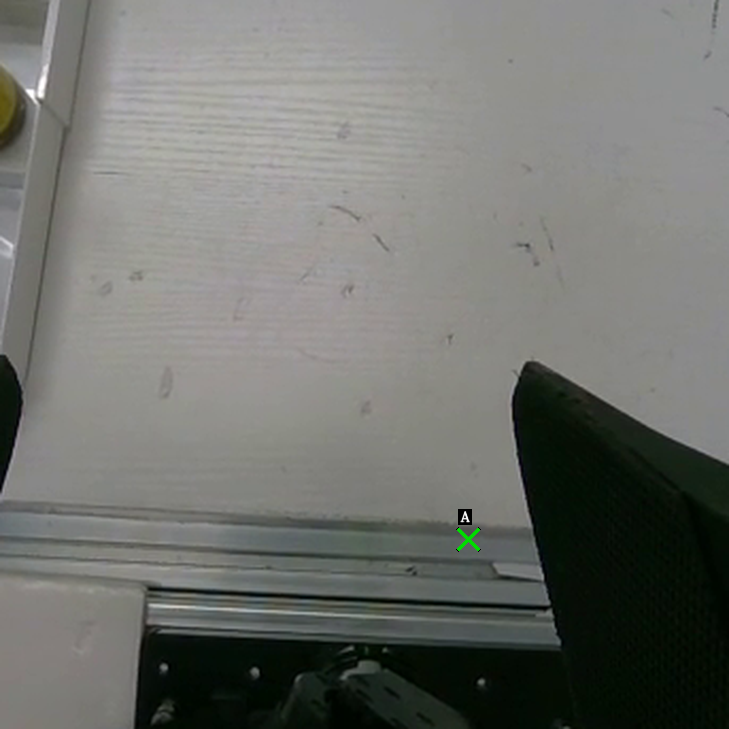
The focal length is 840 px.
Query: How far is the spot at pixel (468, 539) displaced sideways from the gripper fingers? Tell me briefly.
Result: Close to 83 mm right.
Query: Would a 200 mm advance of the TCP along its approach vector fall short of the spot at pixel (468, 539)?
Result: no
